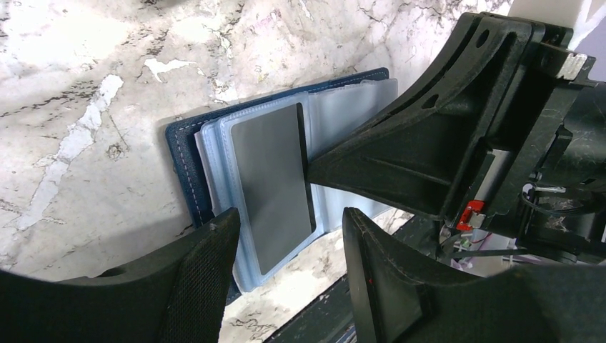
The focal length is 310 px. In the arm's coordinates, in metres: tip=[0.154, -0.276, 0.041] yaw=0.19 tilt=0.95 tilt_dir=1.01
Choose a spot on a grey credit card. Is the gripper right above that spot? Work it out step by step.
Grey credit card: at (268, 137)
Spot straight below the gripper: (261, 202)
Gap right in the image ≈ 0.006 m
Gap up in the image ≈ 0.035 m
Image right, in the arm's axes = (cos(yaw), sin(yaw)) = (cos(0.19), sin(0.19)) = (0.982, 0.189)
Image up, in the arm's axes = (-sin(yaw), cos(yaw)) = (-0.189, 0.982)
Move = gap right × image right + gap up × image up = 0.006 × (0.982, 0.189) + 0.035 × (-0.189, 0.982) = (-0.001, 0.036) m
New position = tip + move = (0.154, -0.276) + (-0.001, 0.036) = (0.153, -0.240) m
Distance to move = √((-0.001)² + 0.036²) = 0.036 m
Lined up (within 0.02 m)? 0.036 ≥ 0.02, so no
